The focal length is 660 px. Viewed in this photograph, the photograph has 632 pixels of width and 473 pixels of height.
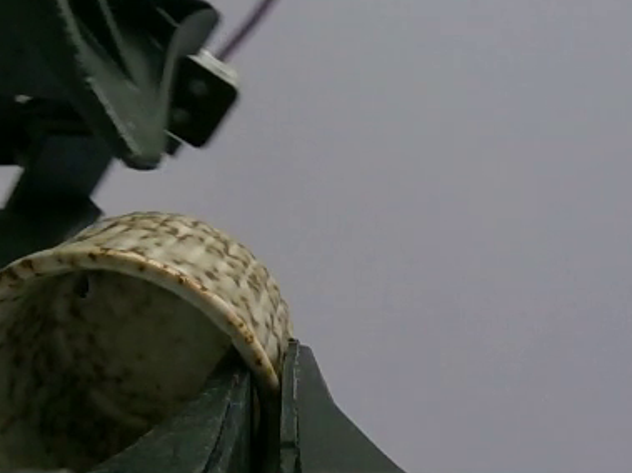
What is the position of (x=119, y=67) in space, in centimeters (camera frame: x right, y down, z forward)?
(-6.5, -5.5, 21.7)

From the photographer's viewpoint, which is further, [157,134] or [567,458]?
[567,458]

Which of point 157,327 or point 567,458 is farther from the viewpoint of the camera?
point 567,458

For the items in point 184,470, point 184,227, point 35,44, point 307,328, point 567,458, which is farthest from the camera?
point 307,328

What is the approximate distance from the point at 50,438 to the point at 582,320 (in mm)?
521

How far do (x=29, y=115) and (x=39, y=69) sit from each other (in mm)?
40

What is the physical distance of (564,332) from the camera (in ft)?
1.904

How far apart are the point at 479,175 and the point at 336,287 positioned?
17.1cm

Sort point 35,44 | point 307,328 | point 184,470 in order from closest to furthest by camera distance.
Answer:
point 184,470 < point 35,44 < point 307,328

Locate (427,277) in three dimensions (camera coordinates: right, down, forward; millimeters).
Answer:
(105, 39, 621)

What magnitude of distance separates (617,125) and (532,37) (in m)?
0.114

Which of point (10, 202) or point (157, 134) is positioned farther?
point (10, 202)

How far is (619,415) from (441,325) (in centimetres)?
16.8

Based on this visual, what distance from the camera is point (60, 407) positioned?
0.155 meters

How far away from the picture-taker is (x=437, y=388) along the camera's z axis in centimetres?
60.2

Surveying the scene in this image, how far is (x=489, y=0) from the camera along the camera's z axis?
0.646m

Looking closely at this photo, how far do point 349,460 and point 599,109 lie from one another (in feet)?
1.950

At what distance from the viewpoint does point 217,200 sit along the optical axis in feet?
2.276

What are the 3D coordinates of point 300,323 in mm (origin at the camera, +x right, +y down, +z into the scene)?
(-15, 87, 647)

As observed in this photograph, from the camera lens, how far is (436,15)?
659 millimetres

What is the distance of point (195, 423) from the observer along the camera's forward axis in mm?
94

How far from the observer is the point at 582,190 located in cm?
59.5

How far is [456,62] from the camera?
0.646 m
